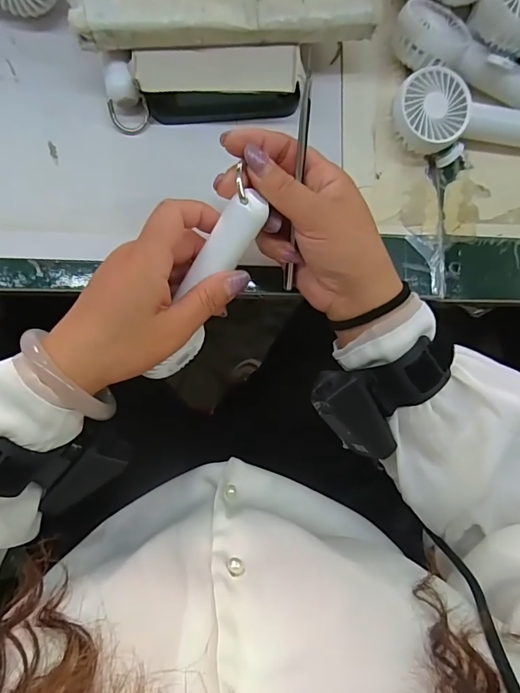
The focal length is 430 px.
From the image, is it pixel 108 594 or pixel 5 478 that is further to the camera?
pixel 5 478

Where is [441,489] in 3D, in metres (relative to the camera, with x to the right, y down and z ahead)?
(0.121, 0.096, 0.286)

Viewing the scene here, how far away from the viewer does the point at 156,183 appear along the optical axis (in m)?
0.339

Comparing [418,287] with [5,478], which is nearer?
[5,478]

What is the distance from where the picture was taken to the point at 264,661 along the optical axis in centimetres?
19.2

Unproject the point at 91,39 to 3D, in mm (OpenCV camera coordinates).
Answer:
(-113, -206, 287)

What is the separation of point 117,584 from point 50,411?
9.7 centimetres

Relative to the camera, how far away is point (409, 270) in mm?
345

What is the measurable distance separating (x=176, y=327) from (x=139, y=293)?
30 mm

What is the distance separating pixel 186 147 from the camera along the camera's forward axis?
33.9 centimetres

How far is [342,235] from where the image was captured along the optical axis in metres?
0.254

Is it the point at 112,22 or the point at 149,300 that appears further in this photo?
the point at 112,22

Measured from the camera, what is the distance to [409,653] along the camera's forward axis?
0.186 metres

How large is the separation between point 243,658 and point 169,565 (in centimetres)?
6.1

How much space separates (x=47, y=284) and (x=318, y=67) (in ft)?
0.906

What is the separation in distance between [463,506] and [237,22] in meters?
0.359

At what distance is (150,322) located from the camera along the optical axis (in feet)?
0.793

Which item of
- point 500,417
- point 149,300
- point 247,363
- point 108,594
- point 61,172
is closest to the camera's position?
point 108,594

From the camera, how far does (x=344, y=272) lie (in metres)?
0.258

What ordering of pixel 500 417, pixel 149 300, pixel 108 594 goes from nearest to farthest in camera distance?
pixel 108 594 → pixel 149 300 → pixel 500 417

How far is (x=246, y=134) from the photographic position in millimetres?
253

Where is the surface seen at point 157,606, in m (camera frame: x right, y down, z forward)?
(-0.049, 0.124, 0.204)

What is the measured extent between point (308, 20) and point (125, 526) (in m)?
0.387
